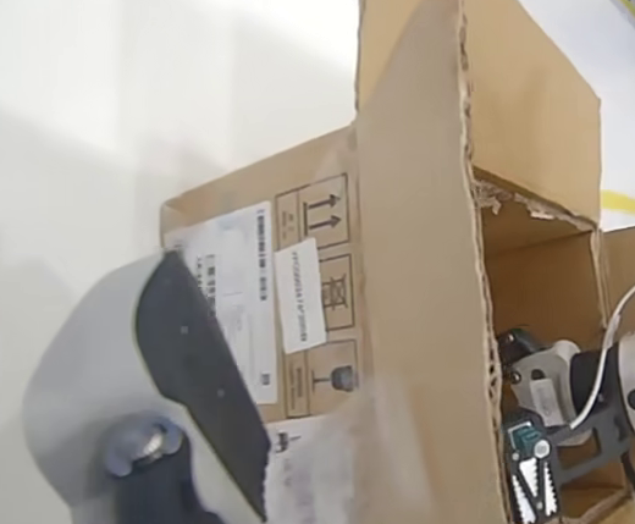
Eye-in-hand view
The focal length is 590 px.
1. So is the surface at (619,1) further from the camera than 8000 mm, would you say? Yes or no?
no
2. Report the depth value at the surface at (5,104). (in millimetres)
346 mm
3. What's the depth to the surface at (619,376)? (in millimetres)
356 mm
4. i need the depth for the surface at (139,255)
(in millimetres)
378 mm
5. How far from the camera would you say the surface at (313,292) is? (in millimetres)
280 mm
